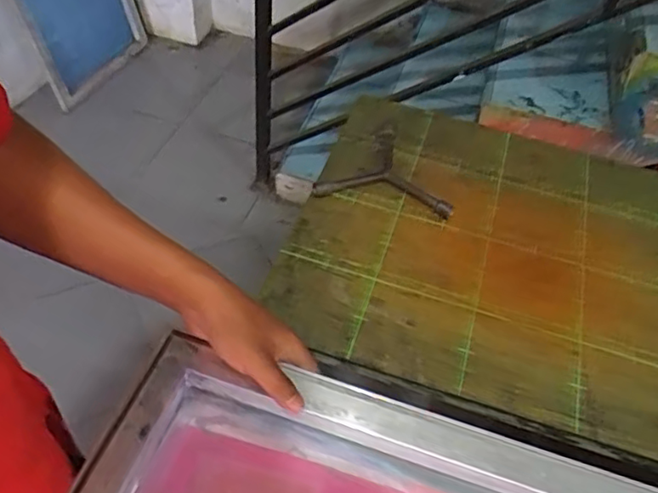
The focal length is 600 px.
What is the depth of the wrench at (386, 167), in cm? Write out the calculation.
Edge pixels: (376, 132), (449, 217)
Real span across the line of sight: about 13.4 cm
Apparent span = sqrt((449 - 376)^2 + (217 - 132)^2) = 112 px
Depth = focal length * real span / apparent span = 600 * 13.4 / 112 = 71.8 cm
